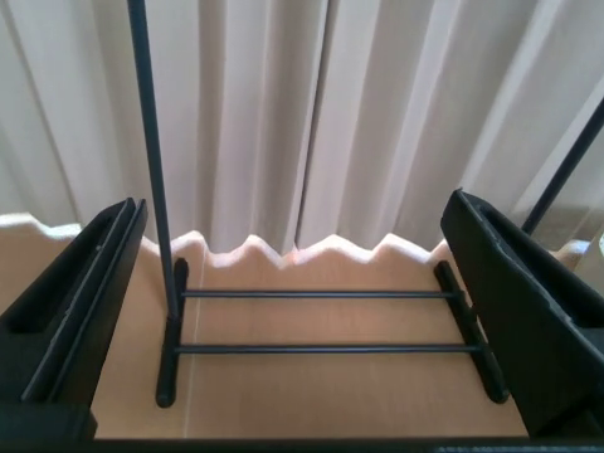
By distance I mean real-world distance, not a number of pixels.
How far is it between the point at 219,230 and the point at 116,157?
32.6 centimetres

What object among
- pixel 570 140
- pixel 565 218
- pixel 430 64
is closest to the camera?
pixel 430 64

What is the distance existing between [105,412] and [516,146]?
1173mm

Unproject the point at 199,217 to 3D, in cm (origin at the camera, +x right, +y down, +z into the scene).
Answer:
(-28.8, -2.7, 114.4)

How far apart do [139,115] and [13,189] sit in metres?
0.467

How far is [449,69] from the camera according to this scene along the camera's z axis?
3.167 ft

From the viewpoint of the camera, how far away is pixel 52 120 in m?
0.882

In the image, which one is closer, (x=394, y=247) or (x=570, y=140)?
(x=570, y=140)

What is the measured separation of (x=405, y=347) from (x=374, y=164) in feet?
1.513

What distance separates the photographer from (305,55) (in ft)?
2.732

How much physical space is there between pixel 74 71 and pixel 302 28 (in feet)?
1.611

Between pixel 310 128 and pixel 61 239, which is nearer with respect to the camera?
pixel 310 128

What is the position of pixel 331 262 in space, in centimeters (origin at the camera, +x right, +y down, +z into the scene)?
(8.6, 10.6, 124.1)

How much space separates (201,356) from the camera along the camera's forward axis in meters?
0.963

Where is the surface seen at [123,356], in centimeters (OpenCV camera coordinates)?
(-41.8, 30.7, 93.7)

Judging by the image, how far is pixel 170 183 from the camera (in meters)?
1.057

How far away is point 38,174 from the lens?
101.7cm

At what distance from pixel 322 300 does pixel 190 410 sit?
440 millimetres

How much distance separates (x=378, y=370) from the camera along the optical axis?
992 mm

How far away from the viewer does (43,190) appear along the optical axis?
3.456 ft

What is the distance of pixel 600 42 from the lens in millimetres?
920

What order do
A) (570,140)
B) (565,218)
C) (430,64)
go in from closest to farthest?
(430,64) < (570,140) < (565,218)
